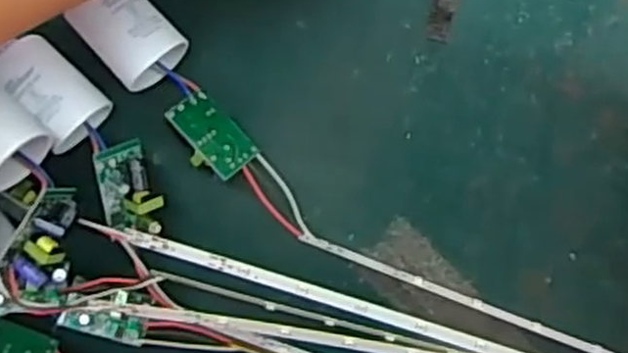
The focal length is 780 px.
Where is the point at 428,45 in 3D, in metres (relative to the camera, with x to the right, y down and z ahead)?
(0.046, -0.052, 0.305)

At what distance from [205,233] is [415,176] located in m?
0.094

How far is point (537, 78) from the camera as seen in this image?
0.300 metres

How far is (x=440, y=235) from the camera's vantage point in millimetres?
323

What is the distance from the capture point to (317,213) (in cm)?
33.2

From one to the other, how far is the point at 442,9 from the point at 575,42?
0.053 m

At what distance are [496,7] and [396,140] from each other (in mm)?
67

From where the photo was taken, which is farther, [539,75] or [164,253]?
[164,253]

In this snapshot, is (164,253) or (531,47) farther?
(164,253)

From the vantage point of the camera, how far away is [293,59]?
0.319m

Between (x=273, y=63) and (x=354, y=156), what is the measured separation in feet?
0.167

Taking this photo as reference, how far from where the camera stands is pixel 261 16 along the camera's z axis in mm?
316

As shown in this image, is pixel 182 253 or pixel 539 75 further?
pixel 182 253

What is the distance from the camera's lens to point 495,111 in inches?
12.09

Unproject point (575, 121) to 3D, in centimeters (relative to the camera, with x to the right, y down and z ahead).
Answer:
(10.3, -2.2, 30.1)

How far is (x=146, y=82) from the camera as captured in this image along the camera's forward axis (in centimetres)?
31.5

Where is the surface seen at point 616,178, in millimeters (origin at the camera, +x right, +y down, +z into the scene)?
(119, 1, 303)

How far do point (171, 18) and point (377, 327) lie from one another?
0.497 feet

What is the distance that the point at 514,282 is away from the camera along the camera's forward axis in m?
0.319

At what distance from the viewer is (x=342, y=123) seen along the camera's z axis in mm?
322

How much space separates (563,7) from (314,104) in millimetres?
107
